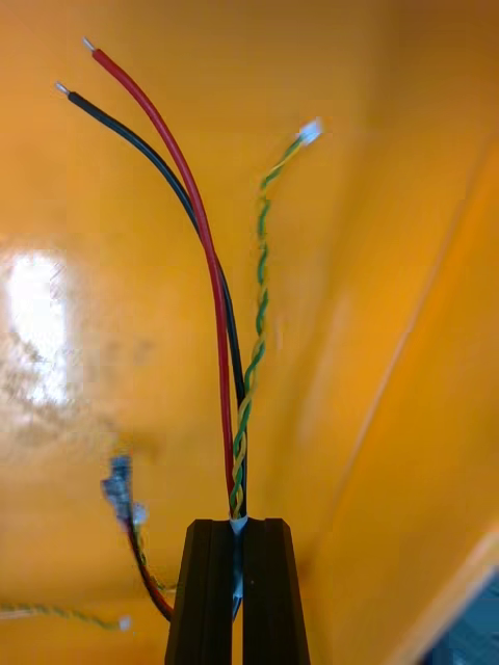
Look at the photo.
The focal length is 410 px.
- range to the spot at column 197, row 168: 4.5 inches.
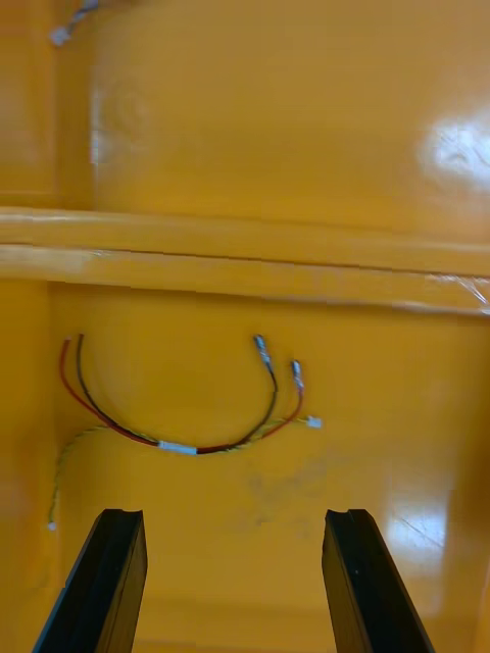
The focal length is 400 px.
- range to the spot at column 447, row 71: 8.4 inches.
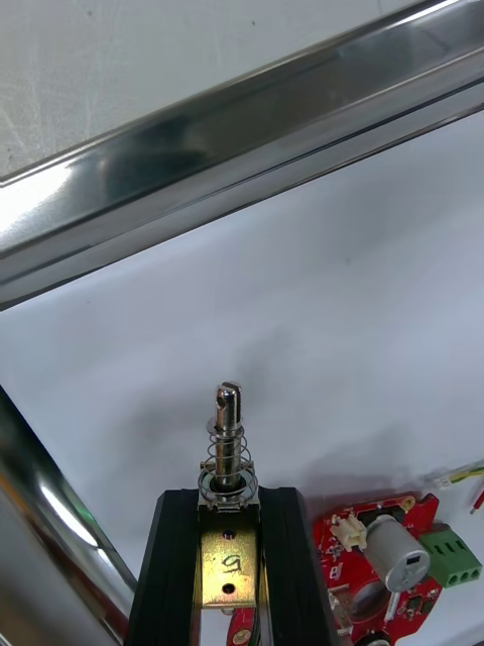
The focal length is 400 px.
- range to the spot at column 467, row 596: 6.4 inches.
